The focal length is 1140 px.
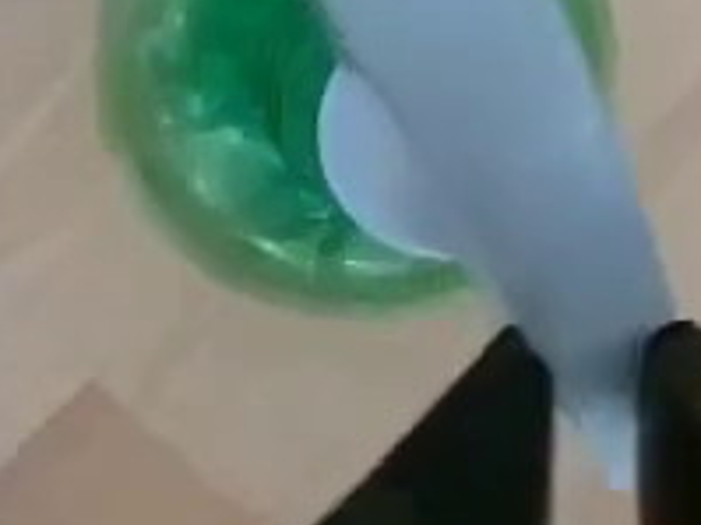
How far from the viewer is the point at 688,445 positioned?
81 millimetres

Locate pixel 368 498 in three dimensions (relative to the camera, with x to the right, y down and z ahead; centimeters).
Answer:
(0.1, 1.4, 7.2)

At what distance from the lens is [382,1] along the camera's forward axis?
81 mm

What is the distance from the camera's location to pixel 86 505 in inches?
10.45

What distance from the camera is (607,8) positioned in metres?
0.25

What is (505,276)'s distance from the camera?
0.315 feet

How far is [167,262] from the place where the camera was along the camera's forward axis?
254 millimetres

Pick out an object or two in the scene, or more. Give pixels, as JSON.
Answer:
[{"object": "green see-through spray bottle", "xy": [346, 93]}]

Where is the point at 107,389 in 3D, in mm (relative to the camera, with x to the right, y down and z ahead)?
(-52, 27, 259)

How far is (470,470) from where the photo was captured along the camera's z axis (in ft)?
0.24

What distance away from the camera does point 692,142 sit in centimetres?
25.9
